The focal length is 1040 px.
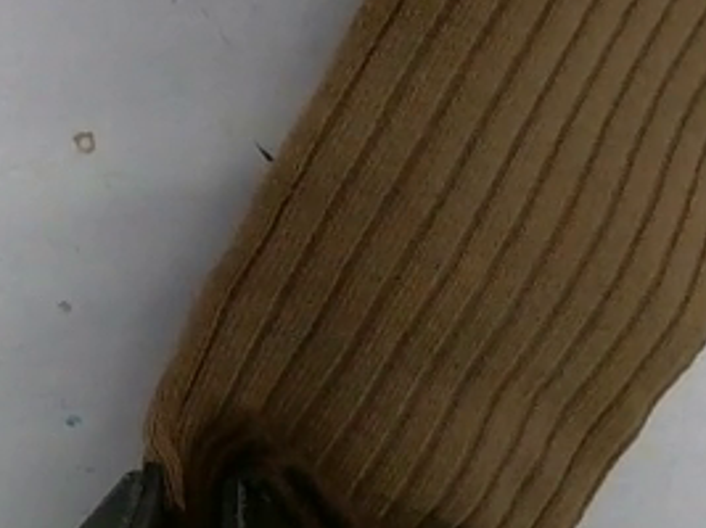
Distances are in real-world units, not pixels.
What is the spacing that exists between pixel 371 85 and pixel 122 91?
0.117 ft

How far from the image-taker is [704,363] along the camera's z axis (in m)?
0.188

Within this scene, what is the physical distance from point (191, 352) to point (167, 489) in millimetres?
21

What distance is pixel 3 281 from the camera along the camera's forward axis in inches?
5.46

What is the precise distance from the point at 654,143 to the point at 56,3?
9.3 cm

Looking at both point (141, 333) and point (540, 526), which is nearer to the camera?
point (141, 333)

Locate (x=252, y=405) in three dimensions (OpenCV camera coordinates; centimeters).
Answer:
(-1.5, 2.1, 15.4)

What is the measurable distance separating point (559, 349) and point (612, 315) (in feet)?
0.034

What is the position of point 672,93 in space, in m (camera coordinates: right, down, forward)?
(0.049, -0.026, 0.169)

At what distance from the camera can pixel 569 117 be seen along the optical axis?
0.536 feet

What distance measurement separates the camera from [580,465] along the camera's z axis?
180 millimetres

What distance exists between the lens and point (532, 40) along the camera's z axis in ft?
0.519

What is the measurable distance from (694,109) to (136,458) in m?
0.102

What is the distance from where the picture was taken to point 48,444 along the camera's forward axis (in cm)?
14.7

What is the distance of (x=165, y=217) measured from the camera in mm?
145

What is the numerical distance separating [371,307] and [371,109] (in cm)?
2.9

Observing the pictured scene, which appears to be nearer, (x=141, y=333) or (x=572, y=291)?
(x=141, y=333)

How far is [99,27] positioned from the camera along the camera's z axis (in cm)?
13.6

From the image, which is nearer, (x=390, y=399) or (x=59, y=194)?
(x=59, y=194)

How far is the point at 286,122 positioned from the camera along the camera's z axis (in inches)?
5.85

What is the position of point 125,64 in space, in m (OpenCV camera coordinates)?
(-0.030, -0.026, 0.138)
